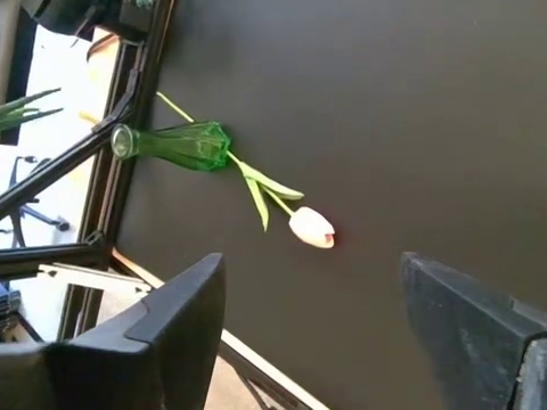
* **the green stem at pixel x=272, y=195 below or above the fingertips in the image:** above
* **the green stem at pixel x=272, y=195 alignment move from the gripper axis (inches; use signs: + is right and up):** (-1, -3)
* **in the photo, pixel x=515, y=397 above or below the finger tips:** below
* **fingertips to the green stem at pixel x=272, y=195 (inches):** 12
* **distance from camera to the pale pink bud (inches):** 15
